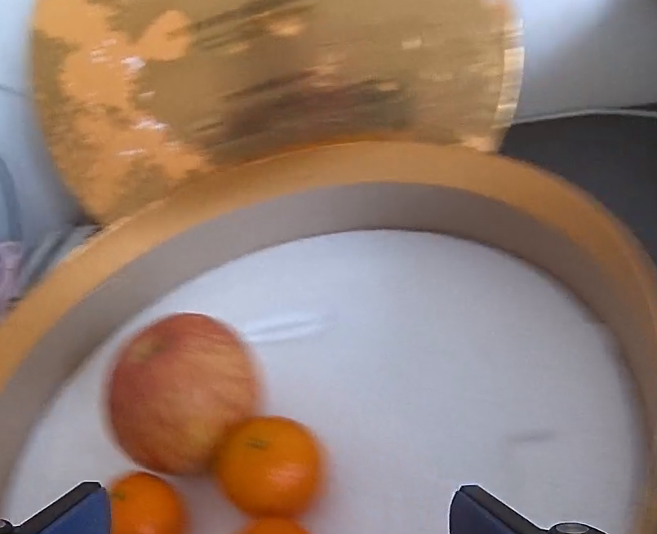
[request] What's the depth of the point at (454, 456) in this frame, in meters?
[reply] 0.260
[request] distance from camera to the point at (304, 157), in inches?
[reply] 15.9
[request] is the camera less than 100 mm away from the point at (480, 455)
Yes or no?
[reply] No.
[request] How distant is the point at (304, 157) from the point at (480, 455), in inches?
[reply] 9.0
